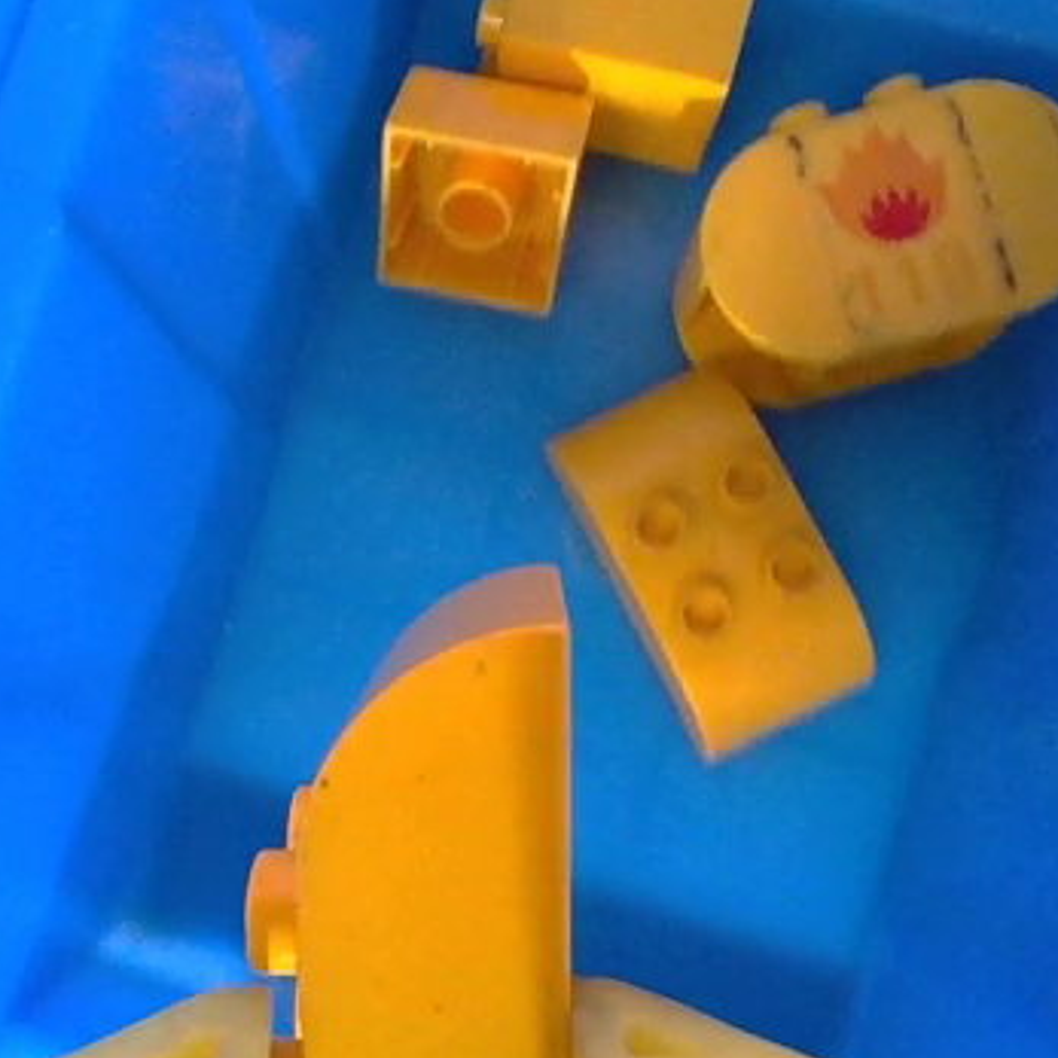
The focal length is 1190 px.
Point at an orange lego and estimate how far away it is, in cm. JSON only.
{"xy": [705, 535], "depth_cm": 19.7}
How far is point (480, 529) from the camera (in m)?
0.22
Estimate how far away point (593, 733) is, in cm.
21.6
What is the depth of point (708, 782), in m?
0.21
